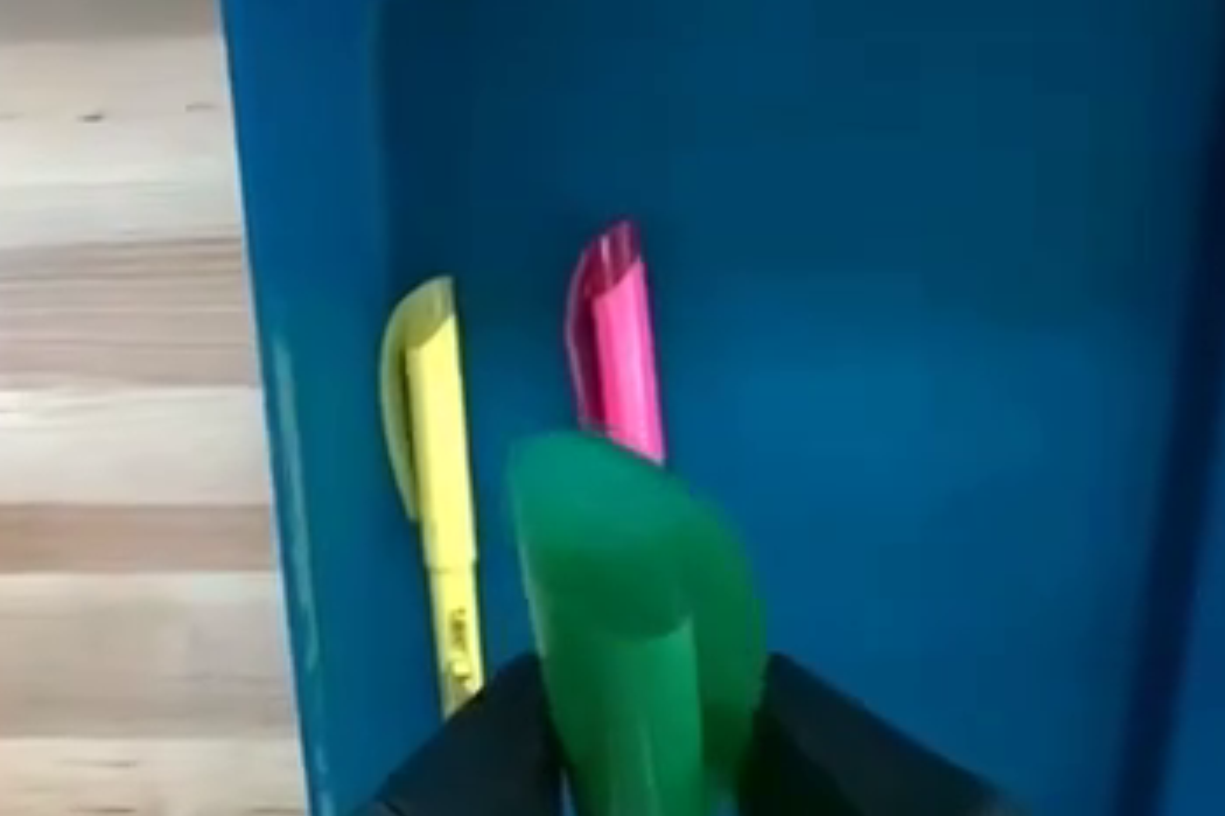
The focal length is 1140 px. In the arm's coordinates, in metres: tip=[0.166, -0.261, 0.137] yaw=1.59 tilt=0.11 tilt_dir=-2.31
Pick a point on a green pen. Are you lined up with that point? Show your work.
Green pen: at (642, 712)
Where the gripper would land: (657, 695)
Gap right in the image ≈ -0.002 m
Gap up in the image ≈ 0.006 m
Image right, in the arm's axes = (cos(yaw), sin(yaw)) = (cos(1.59), sin(1.59)) = (-0.019, 1.000)
Image up, in the arm's axes = (-sin(yaw), cos(yaw)) = (-1.000, -0.019)
Move = gap right × image right + gap up × image up = -0.002 × (-0.019, 1.000) + 0.006 × (-1.000, -0.019) = (-0.006, -0.002) m
Goal = tip + move = (0.166, -0.261) + (-0.006, -0.002) = (0.160, -0.263) m
Distance to move = √((-0.006)² + (-0.002)²) = 0.006 m
Lined up (within 0.02 m)? 0.006 < 0.02, so yes
